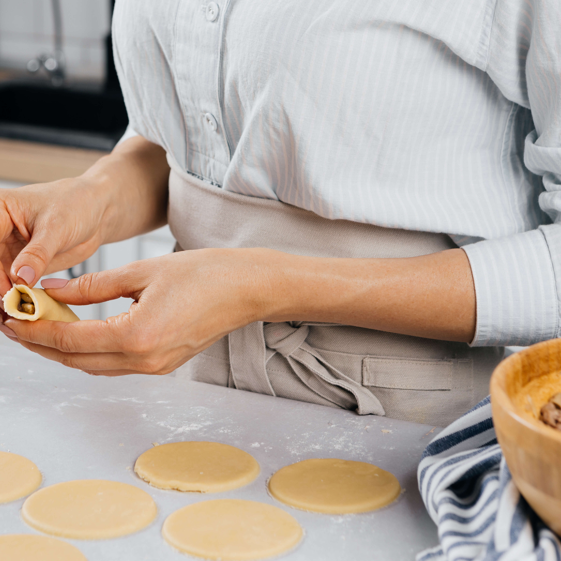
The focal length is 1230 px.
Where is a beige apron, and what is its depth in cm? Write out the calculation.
Location: (325, 344)
Edge pixels: (168, 205), (464, 412)
Size in the image = sqrt((464 - 168)^2 + (412 - 205)^2) = 361 px
Real size: about 27.1 cm
Distance from the camera = focal length * real size / size in the image = 1230 * 27.1 / 361 = 92.3 cm
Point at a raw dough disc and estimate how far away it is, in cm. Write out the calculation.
Location: (89, 510)
Edge pixels: (22, 510), (155, 508)
Size in the image = sqrt((155 - 22)^2 + (510 - 508)^2) = 133 px
Real size: about 8.3 cm
Distance from the camera = focal length * real size / size in the image = 1230 * 8.3 / 133 = 76.8 cm
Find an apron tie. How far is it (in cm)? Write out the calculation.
Location: (299, 358)
Edge pixels: (228, 336), (383, 407)
Size in the image = sqrt((383 - 228)^2 + (407 - 336)^2) = 170 px
Real size: about 12.9 cm
Distance from the camera = focal length * real size / size in the image = 1230 * 12.9 / 170 = 93.3 cm
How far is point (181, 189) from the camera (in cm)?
98.9
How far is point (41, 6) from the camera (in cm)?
190.6
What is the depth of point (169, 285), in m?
0.817
